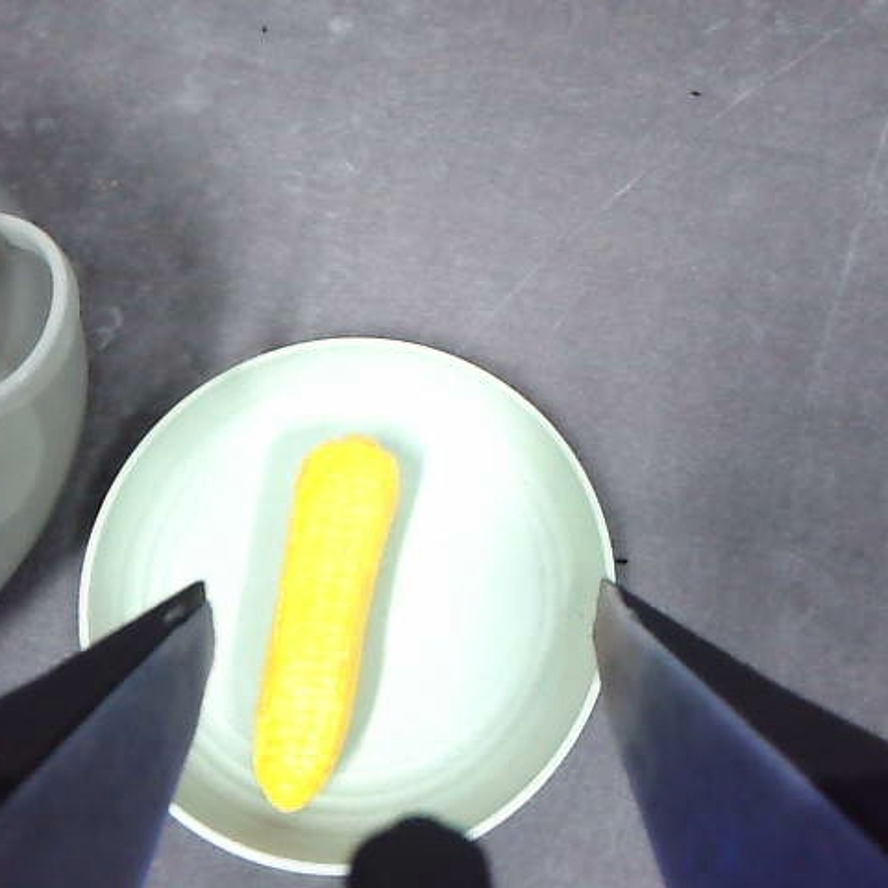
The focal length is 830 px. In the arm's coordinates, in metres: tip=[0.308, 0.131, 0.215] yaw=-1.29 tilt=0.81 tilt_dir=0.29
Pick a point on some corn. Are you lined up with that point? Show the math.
Corn: at (346, 489)
Where the gripper would land if lowered vertically: (400, 733)
Gap right in the image ≈ -0.022 m
Gap up in the image ≈ 0.082 m
Image right, in the arm's axes = (cos(yaw), sin(yaw)) = (cos(-1.29), sin(-1.29)) = (0.277, -0.961)
Image up, in the arm's axes = (-sin(yaw), cos(yaw)) = (0.961, 0.277)
Move = gap right * image right + gap up * image up = -0.022 * (0.277, -0.961) + 0.082 * (0.961, 0.277) = (0.073, 0.044) m
Goal = tip + move = (0.308, 0.131) + (0.073, 0.044) = (0.381, 0.175) m
Length of the move = sqrt(0.073^2 + 0.044^2) = 0.085 m
Lined up (within 0.02 m)? 0.085 >= 0.02, so no
